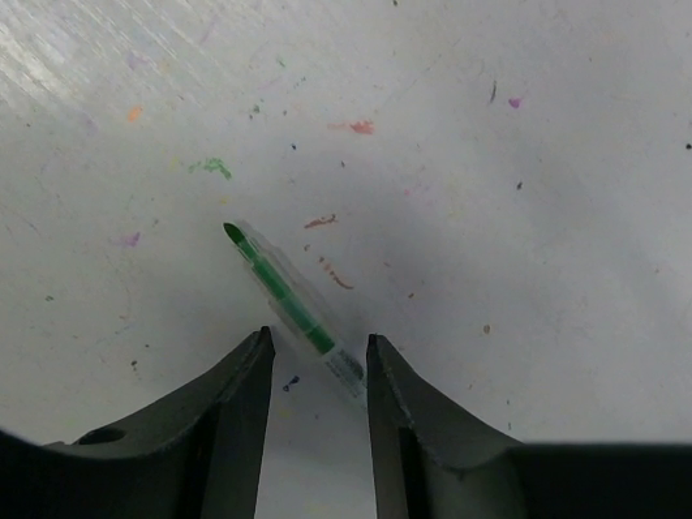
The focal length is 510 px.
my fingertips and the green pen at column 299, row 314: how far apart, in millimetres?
10 mm
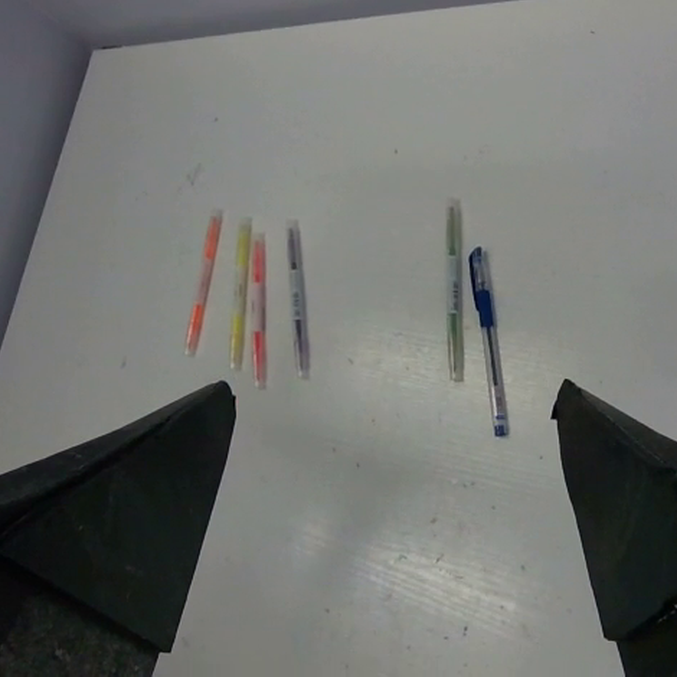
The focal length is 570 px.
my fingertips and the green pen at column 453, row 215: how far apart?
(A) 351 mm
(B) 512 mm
(A) 351 mm
